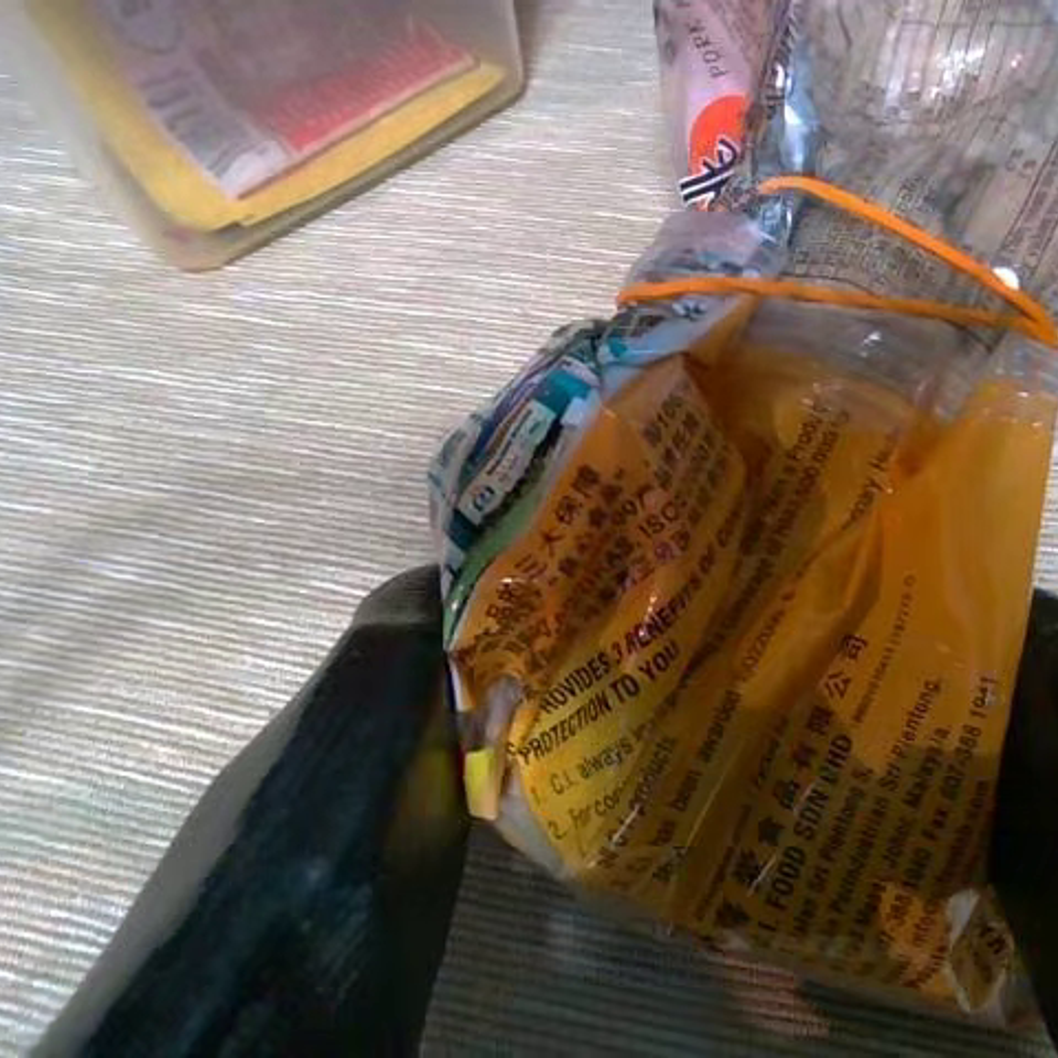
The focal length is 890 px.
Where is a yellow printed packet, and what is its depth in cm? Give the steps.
Location: (737, 523)
Edges: (703, 937), (769, 239)
Size in the image = √((769 - 703)² + (937 - 239)²) = 701 px
Actual size ≈ 7.1 cm
Distance = focal length · actual size / size in the image = 890 · 7.1 / 701 = 9.0 cm
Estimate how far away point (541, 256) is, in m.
0.156
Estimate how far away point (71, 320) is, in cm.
15.1
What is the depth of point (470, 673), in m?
0.072
